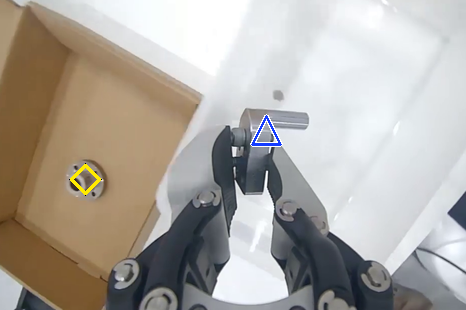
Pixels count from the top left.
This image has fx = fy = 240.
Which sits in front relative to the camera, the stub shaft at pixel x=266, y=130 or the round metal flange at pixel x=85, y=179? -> the stub shaft
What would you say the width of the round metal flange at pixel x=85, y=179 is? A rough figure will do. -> ~0.05 m
